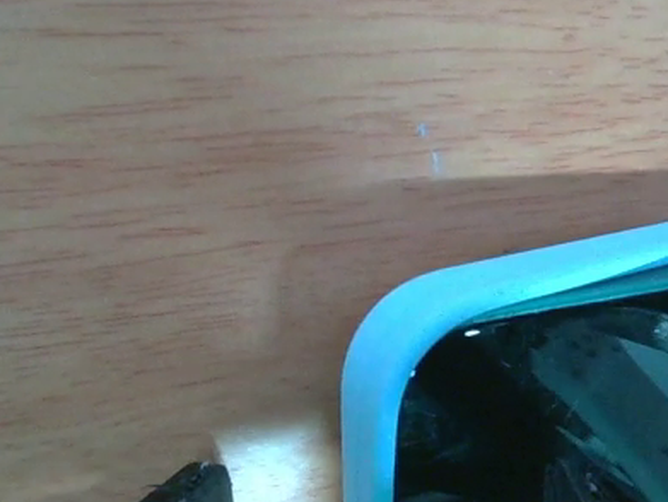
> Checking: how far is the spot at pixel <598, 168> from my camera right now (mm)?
102 mm from the camera.
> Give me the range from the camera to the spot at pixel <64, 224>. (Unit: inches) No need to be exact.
It's 3 in away.
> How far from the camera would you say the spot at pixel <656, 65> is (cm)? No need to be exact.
10 cm or so.
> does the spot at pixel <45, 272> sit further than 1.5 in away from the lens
yes
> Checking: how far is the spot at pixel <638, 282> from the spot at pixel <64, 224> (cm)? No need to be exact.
The distance is about 8 cm.
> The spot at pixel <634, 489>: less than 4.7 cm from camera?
no
